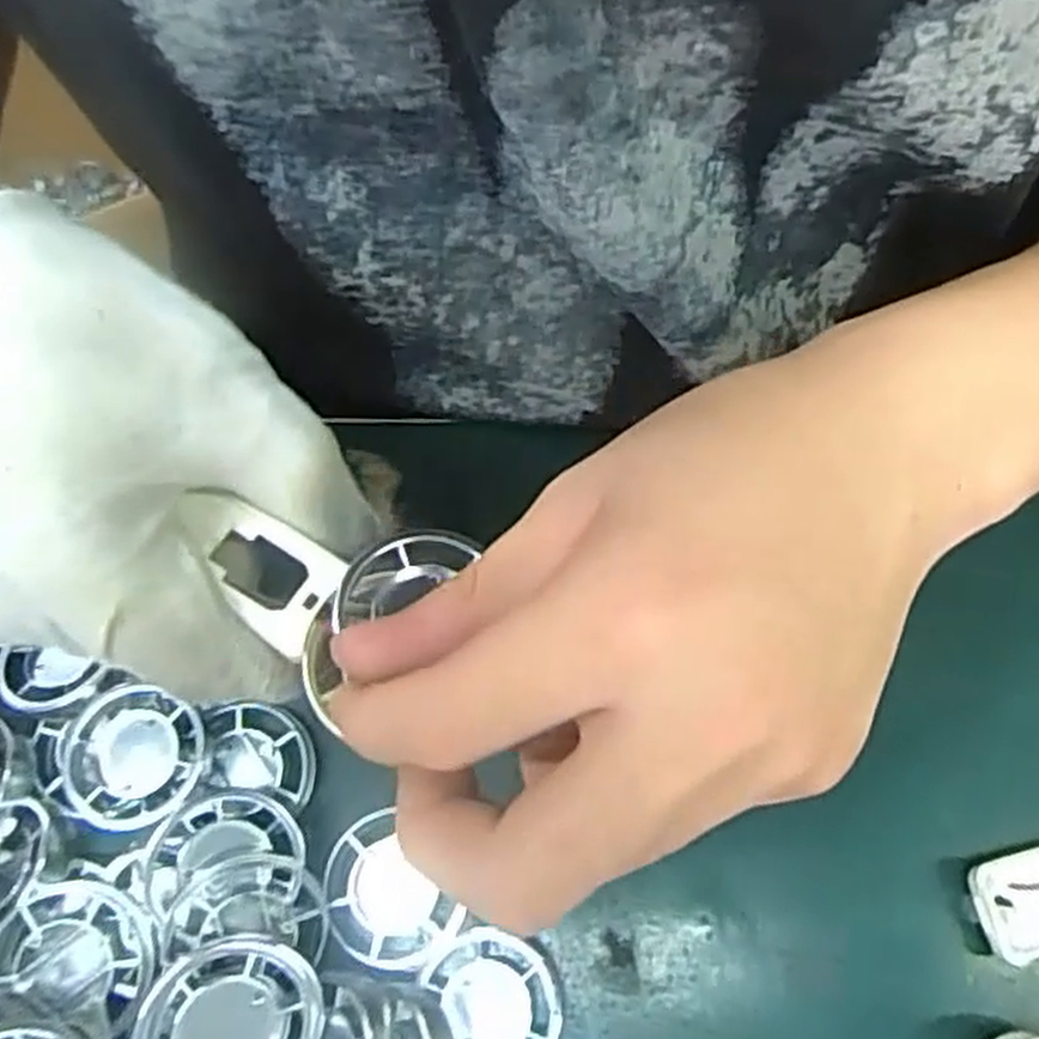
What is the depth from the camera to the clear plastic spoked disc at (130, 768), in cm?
26.2
